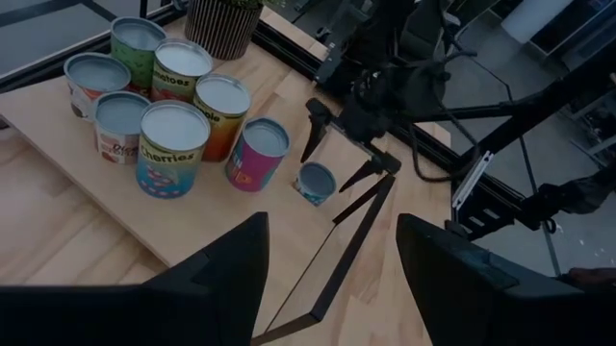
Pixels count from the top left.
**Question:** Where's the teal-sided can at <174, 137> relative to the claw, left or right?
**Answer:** left

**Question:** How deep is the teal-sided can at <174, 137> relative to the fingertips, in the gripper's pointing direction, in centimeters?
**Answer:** 20.6

